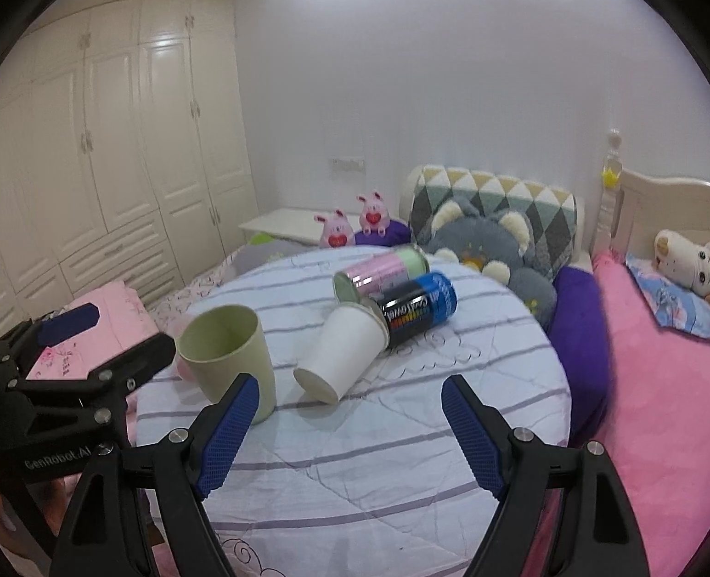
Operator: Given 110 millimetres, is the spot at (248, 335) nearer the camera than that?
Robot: no
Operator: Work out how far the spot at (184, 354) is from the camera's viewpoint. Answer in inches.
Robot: roughly 7.9 inches
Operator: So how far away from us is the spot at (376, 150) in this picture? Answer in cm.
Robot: roughly 129.7 centimetres
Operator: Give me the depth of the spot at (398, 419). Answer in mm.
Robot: roughly 238 millimetres
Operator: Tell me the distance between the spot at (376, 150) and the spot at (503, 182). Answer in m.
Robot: roughly 0.648 metres
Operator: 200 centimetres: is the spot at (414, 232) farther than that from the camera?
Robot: no
